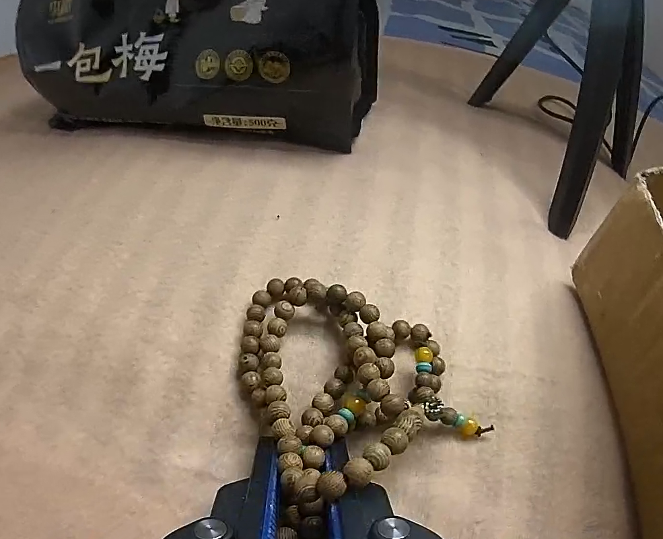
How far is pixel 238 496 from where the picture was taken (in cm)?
8.5

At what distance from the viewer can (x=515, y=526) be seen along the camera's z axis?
3.97 inches

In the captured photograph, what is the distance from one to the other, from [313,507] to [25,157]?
0.933 ft

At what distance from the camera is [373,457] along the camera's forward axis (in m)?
0.099

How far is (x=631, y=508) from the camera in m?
0.101

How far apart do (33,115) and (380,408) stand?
1.146 feet

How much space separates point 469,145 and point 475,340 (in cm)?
13.7

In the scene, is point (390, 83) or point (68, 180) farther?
point (390, 83)

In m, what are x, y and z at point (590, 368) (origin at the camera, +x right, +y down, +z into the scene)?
(0.104, 0.034, 0.139)

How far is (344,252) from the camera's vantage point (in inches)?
6.66

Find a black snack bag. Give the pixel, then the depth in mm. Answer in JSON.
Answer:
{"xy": [201, 29], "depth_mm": 184}

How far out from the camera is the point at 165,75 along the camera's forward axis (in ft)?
0.667

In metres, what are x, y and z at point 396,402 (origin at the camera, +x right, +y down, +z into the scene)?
(0.019, 0.038, 0.114)

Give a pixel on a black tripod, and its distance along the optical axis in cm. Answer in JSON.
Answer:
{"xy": [591, 63], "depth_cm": 16.1}

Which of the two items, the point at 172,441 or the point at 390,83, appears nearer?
the point at 172,441

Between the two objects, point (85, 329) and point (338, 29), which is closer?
point (85, 329)

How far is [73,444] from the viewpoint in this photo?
0.110 m

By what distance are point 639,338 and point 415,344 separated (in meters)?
0.082

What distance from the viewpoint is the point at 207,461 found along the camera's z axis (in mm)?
111
